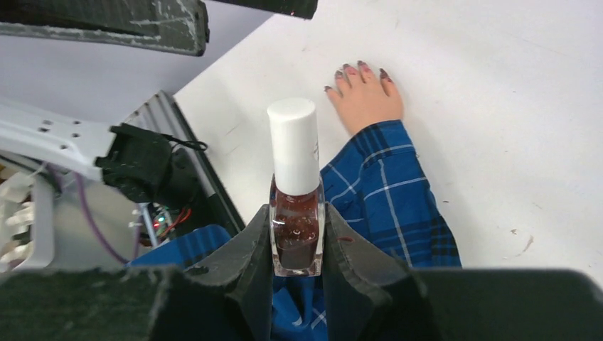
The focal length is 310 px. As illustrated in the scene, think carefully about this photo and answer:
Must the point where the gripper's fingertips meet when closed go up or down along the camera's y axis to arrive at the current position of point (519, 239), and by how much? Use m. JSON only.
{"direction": "down", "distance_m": 0.048}

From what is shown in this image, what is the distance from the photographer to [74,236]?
553 mm

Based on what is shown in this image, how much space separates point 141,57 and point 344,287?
0.686m

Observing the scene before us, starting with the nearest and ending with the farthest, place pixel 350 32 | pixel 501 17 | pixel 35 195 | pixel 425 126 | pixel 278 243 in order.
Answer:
pixel 278 243 → pixel 425 126 → pixel 501 17 → pixel 350 32 → pixel 35 195

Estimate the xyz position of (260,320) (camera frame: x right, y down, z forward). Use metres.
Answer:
(-0.012, 0.042, 0.086)

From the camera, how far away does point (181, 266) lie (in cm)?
24.9

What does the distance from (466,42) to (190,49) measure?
464 mm

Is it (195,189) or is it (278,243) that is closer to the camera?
(278,243)

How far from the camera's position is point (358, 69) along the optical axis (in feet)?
1.591

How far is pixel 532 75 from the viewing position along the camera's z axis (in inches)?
14.79

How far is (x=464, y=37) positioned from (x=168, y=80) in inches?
22.61

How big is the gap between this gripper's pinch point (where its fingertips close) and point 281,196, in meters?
0.041

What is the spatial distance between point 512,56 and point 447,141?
0.497 ft

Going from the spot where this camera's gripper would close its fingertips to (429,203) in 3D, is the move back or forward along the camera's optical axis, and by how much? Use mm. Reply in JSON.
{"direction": "forward", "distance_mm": 160}

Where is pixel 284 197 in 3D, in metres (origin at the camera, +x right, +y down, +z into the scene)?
(-0.006, 0.009, 0.109)

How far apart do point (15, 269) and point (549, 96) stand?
0.828m

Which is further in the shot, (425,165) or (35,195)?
(35,195)

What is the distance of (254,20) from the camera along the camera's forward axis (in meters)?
0.666

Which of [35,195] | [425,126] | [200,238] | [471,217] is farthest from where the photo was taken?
[35,195]

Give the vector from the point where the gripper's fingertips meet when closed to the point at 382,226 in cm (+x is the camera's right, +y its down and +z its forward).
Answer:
(8.3, 3.7, 16.0)

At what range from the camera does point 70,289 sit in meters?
0.032

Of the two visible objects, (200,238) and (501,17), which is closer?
(200,238)

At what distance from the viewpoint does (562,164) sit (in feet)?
1.041

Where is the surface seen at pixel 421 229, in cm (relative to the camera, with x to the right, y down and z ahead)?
(11.7, 5.5, 29.9)

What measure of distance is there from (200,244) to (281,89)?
344mm

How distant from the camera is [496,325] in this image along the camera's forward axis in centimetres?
3.0

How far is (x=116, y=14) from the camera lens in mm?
85
